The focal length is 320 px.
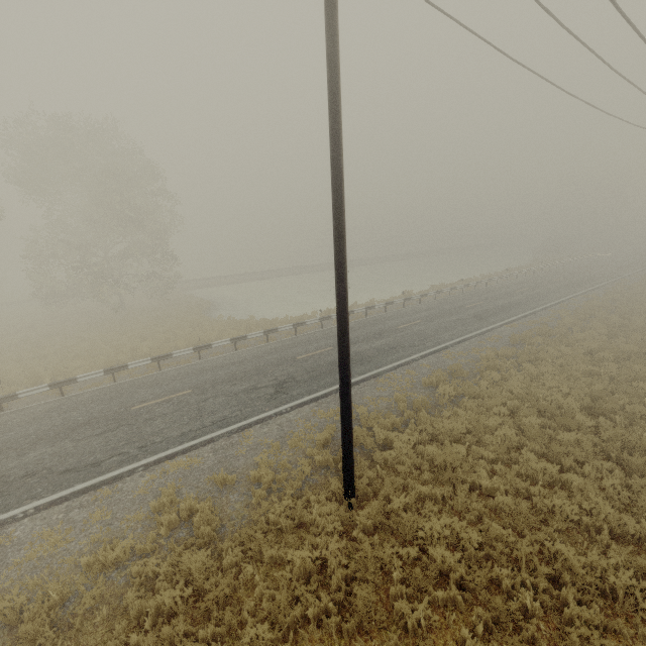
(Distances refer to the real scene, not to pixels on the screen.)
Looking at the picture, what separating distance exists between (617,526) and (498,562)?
9.49 feet

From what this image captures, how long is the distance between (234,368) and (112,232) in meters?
19.1

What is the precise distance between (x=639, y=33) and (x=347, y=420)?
12.8m

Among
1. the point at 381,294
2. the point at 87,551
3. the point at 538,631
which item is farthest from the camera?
the point at 381,294

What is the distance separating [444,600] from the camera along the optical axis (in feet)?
19.0

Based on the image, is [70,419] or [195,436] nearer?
[195,436]

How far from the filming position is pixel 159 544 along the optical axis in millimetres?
7141

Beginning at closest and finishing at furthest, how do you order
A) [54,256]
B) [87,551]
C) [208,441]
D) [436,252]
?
[87,551] < [208,441] < [54,256] < [436,252]

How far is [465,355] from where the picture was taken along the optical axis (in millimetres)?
16156

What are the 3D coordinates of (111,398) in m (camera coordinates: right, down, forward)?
(-8.85, 3.15, 13.52)

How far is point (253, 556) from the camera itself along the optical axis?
6703 mm

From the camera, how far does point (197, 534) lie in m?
7.16

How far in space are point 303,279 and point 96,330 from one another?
32.0 m

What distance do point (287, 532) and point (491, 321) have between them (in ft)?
60.2

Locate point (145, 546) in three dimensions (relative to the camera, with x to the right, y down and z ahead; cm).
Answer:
(-379, 478, 691)

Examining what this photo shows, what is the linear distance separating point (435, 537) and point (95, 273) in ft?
97.5

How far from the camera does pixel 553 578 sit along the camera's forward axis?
6098 millimetres

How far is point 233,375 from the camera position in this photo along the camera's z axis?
1484 cm

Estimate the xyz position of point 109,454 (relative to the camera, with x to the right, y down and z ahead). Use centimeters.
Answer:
(-657, 405, 994)

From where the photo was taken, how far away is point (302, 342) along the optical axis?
1889 centimetres

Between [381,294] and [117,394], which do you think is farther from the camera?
[381,294]

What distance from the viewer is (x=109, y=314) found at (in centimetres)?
3009

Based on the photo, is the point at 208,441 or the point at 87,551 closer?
the point at 87,551
